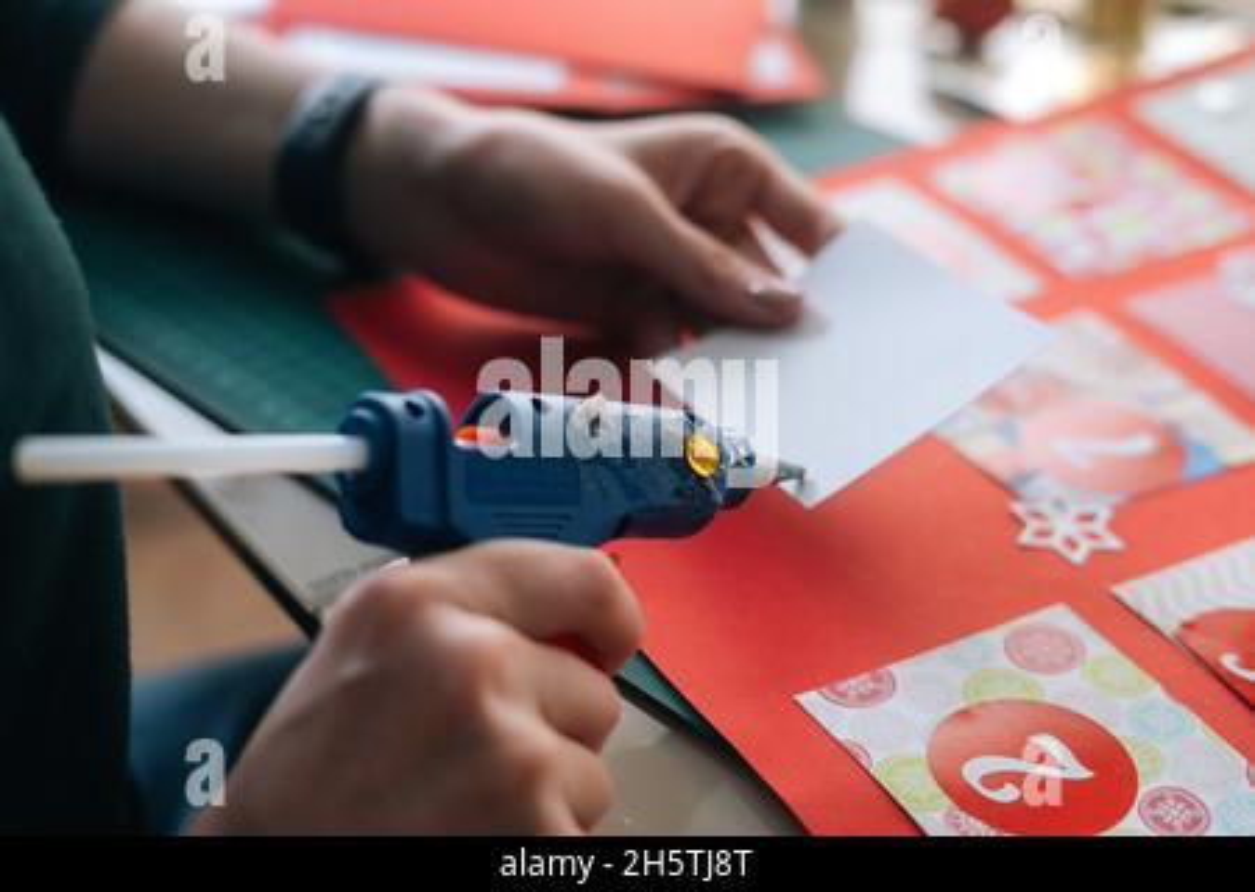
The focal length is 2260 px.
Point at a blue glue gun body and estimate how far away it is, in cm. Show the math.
Pixel: (534, 472)
Endpoints: (341, 475), (751, 464)
Span in pixels = √((751 - 341)² + (475 - 464)²) = 410 px
Real span ≈ 9.7 cm
Depth = focal length · real span / span in pixels = 2260 · 9.7 / 410 = 53.5 cm
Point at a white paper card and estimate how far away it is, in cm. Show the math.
Pixel: (860, 360)
Endpoints: (698, 413), (1010, 308)
Span in pixels = √((1010 - 698)² + (413 - 308)²) = 329 px
Real span ≈ 9.4 cm
Depth = focal length · real span / span in pixels = 2260 · 9.4 / 329 = 64.6 cm
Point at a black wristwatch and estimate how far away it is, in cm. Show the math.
Pixel: (322, 163)
Endpoints: (313, 241), (330, 76)
Span in pixels = √((330 - 313)² + (241 - 76)²) = 166 px
Real span ≈ 5.3 cm
Depth = focal length · real span / span in pixels = 2260 · 5.3 / 166 = 72.2 cm
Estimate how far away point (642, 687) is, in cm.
57.1
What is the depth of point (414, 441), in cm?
50.7
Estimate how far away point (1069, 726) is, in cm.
55.9
